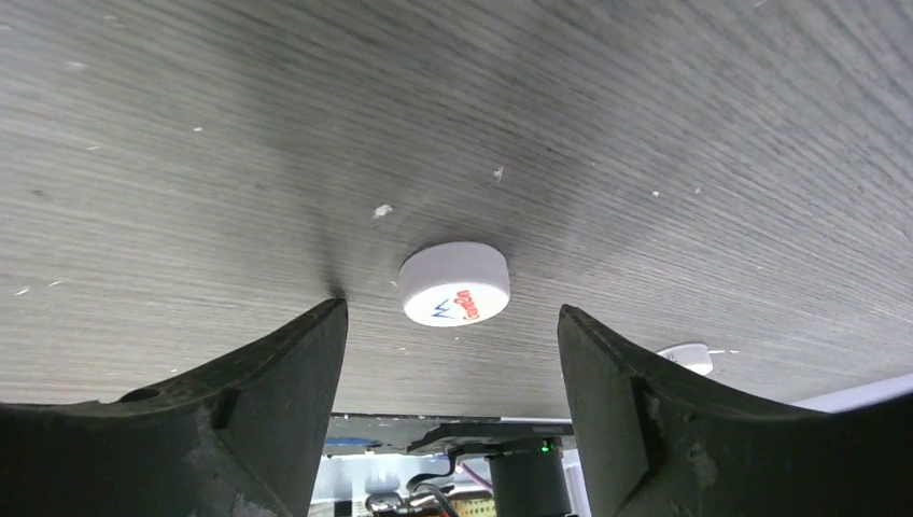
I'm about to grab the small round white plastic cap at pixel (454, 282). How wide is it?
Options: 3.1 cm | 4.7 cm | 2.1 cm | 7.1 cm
3.1 cm
